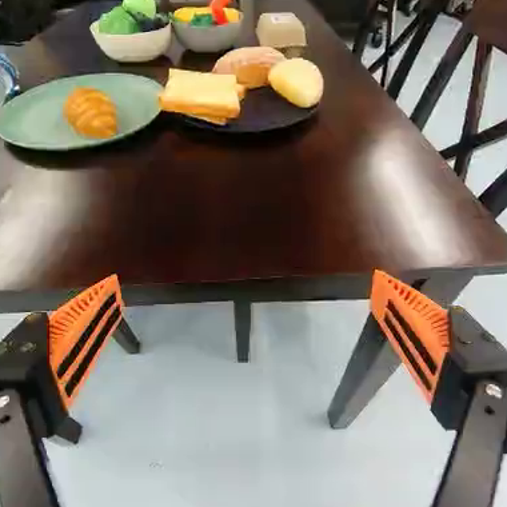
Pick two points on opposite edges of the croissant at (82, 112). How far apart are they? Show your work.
True size ≈ 7.5 cm
Edge pixels: (64, 112), (115, 112)
Size in the image = 115 − 64 = 51 px
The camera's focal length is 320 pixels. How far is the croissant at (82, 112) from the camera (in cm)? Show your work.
Depth = focal length × true size / size in the image = 320 × 7.5 / 51 = 47.1 cm
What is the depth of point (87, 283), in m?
0.286
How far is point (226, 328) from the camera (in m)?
0.992
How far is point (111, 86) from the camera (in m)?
0.579
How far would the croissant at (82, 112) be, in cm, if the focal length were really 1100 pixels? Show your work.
Depth = focal length × true size / size in the image = 1100 × 7.5 / 51 = 161.8 cm
